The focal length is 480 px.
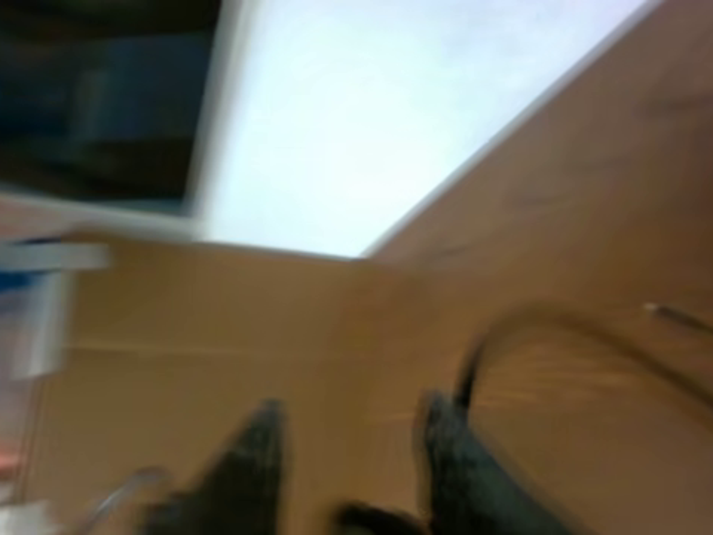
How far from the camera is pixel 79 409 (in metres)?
0.857

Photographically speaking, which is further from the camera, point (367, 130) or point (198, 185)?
point (198, 185)

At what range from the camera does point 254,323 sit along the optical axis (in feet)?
3.292

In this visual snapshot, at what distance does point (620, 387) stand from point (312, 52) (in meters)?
0.461

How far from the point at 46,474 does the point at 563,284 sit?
88.0 cm

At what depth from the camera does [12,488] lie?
2.601ft

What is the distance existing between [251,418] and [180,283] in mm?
311

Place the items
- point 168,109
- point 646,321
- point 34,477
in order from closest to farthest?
point 646,321 → point 168,109 → point 34,477

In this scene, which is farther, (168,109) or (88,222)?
(88,222)

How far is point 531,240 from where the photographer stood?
1.945 feet

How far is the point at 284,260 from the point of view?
1.067m

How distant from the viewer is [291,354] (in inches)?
39.61

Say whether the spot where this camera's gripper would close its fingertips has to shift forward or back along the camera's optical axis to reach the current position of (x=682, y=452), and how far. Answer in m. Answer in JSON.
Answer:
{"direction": "forward", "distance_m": 0.302}

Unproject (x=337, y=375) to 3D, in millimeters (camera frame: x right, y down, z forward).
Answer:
(-40, 227, 1021)

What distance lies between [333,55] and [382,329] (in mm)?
568

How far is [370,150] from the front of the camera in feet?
2.314

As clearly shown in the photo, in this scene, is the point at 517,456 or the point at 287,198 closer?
the point at 517,456

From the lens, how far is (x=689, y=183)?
0.415 m

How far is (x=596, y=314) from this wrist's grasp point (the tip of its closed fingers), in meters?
0.465

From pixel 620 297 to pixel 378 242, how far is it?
0.612m

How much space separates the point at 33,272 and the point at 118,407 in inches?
12.33

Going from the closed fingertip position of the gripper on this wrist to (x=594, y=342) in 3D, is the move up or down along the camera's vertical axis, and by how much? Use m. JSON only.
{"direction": "down", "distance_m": 0.041}

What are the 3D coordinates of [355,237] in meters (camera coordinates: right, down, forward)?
(-0.002, -0.064, 1.010)

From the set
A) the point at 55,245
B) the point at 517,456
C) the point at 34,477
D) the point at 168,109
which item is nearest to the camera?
the point at 517,456

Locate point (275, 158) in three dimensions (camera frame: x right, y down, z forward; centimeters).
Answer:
(-12.3, -16.6, 72.6)

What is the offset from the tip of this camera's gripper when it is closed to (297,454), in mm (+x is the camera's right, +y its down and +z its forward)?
(-112, 331, 847)

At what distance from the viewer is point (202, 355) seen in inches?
37.45
